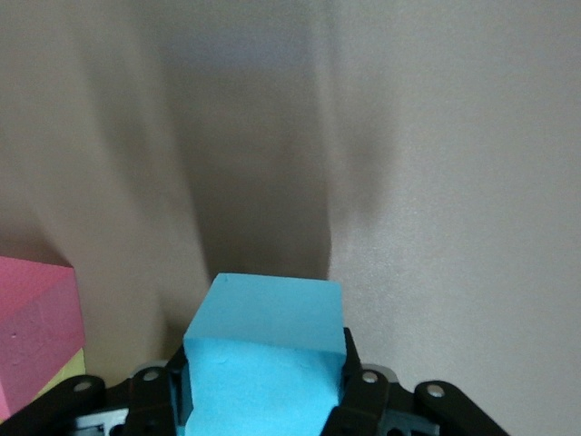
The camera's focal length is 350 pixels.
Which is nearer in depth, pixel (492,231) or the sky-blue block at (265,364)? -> Closer: the sky-blue block at (265,364)
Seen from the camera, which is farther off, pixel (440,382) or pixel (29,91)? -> Pixel (29,91), I'd say.
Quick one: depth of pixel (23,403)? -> Pixel (23,403) sits about 190 mm away.
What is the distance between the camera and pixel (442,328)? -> Approximately 204 mm.
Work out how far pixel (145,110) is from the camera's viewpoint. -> It's 175 mm away.
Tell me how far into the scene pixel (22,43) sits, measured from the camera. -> 170 mm from the camera.
